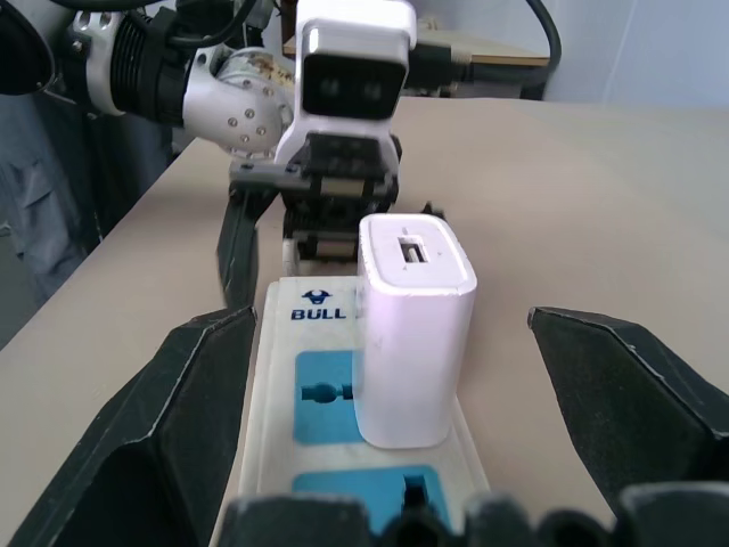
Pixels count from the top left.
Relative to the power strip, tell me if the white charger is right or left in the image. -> Right.
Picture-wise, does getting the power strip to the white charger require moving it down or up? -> Up.
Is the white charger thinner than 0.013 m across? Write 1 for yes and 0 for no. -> 0
